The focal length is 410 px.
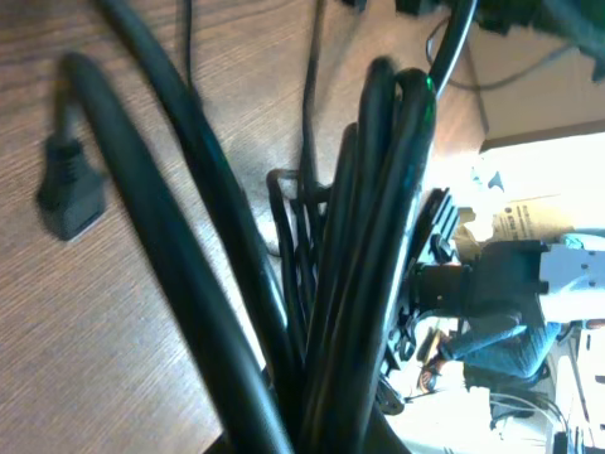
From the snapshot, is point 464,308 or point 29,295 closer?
point 29,295

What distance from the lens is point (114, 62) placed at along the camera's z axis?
0.845 ft

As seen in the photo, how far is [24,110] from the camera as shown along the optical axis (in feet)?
0.721

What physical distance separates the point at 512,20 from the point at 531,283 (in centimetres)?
26.9

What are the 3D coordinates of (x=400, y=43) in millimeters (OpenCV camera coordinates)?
(139, -260, 574)

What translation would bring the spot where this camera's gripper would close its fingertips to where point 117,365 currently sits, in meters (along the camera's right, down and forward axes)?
(-0.113, 0.048, 0.152)

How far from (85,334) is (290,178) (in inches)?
8.14

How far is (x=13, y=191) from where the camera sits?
214mm

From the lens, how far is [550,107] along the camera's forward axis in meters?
0.819

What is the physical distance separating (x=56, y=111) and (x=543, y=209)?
2566 mm

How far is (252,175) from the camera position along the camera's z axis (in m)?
0.341

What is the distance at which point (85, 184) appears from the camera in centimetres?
23.8

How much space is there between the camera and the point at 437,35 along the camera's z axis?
0.689 meters

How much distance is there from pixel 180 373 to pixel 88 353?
64 mm

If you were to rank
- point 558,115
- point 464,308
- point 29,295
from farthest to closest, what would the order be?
point 558,115
point 464,308
point 29,295

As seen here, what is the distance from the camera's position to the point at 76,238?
235 mm

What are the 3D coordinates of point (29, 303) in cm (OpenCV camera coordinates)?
(-14.1, 3.9, 21.6)

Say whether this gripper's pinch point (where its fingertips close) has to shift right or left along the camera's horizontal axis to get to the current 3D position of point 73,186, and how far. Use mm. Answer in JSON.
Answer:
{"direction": "left", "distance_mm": 131}

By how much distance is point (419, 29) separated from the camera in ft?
2.063

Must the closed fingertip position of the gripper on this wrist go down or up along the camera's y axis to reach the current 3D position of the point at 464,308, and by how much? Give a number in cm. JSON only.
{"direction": "down", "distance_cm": 5.5}

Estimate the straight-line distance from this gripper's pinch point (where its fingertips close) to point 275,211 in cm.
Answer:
25.3

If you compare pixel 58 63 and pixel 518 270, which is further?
pixel 518 270

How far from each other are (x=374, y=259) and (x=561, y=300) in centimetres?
39.6

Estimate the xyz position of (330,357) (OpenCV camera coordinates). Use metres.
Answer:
(0.004, 0.020, 0.064)

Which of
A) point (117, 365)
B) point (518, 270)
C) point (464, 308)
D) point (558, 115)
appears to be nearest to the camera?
point (117, 365)

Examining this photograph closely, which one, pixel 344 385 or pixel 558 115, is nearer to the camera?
pixel 344 385
